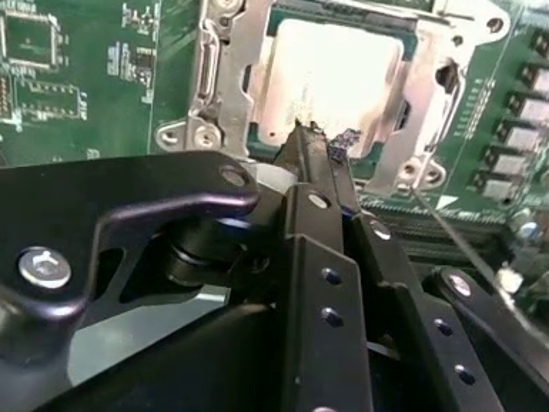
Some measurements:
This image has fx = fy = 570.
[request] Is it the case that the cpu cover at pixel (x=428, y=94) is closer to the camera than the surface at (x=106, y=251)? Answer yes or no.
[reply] No
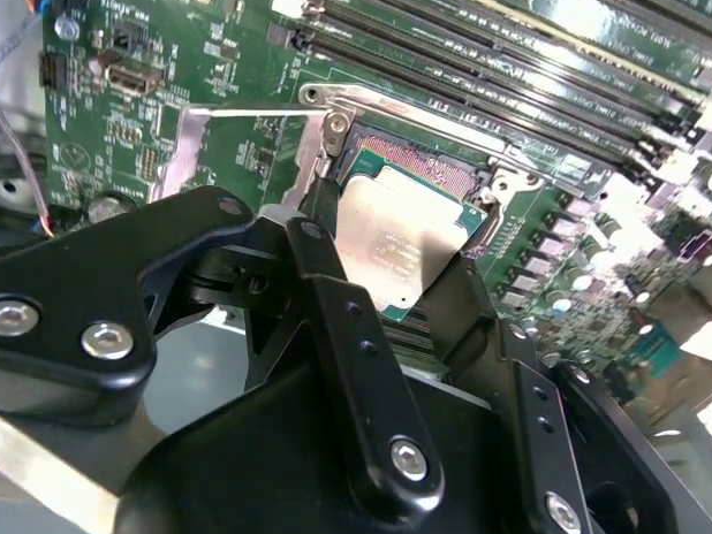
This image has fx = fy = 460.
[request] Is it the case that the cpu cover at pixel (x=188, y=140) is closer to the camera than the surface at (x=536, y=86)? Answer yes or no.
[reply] Yes
